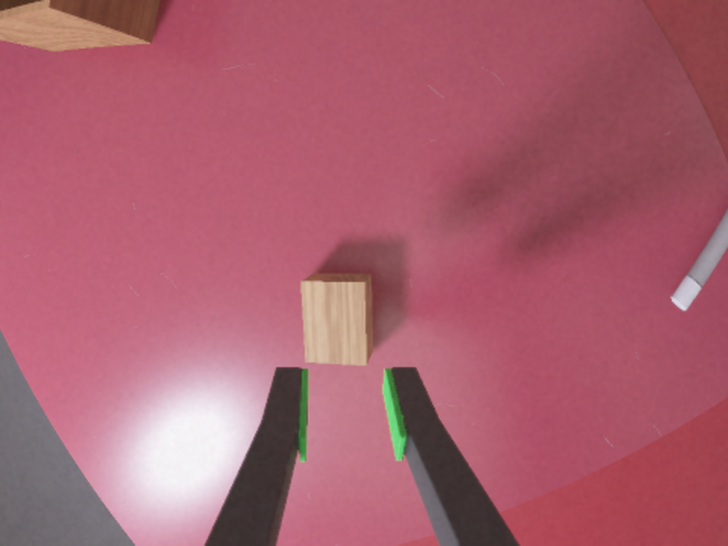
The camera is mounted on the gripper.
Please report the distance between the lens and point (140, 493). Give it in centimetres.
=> That's 24.3 centimetres.
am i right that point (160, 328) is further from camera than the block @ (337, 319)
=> yes
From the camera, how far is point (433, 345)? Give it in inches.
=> The camera is 7.5 inches from point (433, 345).
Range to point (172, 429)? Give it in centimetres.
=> About 22.6 centimetres.
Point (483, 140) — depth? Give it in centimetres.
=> 17.1 centimetres from the camera.
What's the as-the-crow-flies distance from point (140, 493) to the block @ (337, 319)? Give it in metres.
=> They're about 0.187 metres apart.
